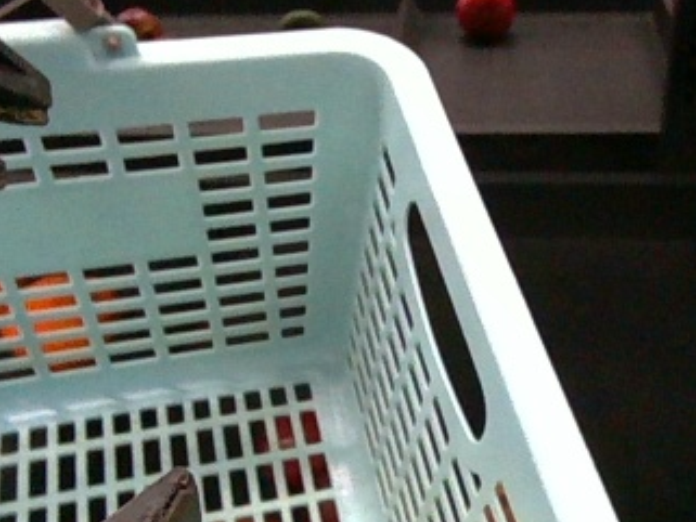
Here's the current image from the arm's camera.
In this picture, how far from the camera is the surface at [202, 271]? 0.437 m
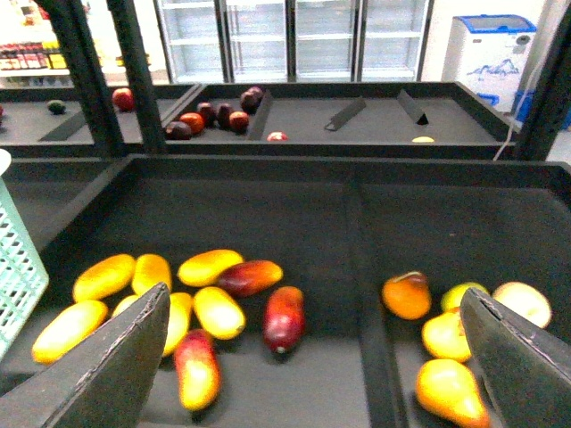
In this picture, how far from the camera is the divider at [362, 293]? 0.606 m
